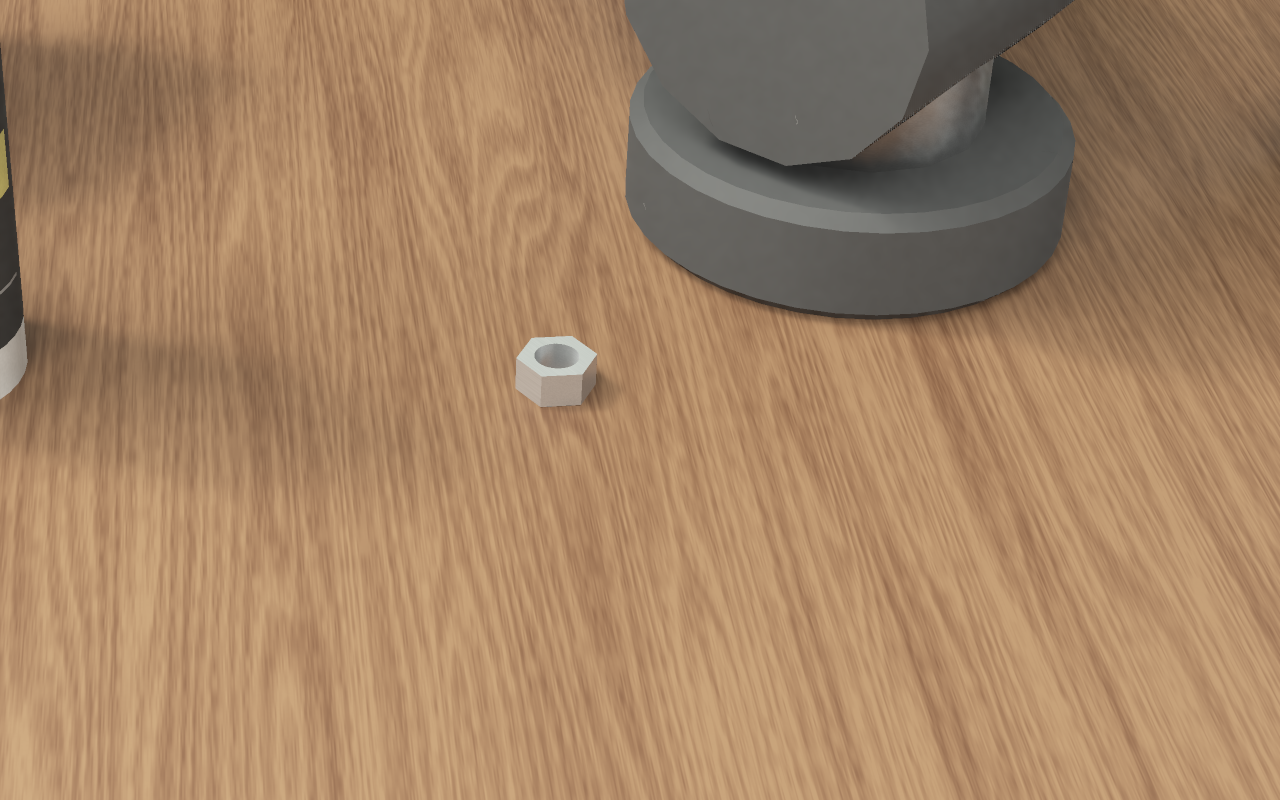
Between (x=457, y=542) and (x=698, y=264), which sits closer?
(x=457, y=542)

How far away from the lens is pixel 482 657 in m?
0.643

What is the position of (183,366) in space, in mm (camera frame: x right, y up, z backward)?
(-125, 9, -740)

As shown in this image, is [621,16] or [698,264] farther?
[621,16]

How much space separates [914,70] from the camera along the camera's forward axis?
72.3cm

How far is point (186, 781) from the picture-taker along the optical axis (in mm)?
602

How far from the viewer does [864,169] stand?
778mm

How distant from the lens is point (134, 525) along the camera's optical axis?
2.228 feet

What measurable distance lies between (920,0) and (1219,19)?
279mm

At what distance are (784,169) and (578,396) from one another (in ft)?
0.323

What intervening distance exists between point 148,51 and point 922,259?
28.4 cm

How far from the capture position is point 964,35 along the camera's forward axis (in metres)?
0.735

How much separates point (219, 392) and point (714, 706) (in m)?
0.179

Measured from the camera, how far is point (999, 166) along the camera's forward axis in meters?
0.786

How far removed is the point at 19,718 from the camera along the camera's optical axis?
0.617 meters

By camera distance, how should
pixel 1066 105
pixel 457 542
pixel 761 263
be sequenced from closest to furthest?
pixel 457 542 → pixel 761 263 → pixel 1066 105

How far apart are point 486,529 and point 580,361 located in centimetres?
6.8

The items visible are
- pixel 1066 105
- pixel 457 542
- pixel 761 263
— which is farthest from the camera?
pixel 1066 105

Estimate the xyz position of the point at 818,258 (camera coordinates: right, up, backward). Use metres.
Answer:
(0.050, 0.040, -0.764)

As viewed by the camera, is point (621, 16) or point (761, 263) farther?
point (621, 16)

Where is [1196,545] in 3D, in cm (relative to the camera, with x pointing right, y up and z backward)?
(14.3, -3.7, -69.6)

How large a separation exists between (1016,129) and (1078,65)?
12.6 cm

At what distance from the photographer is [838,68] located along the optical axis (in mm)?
738
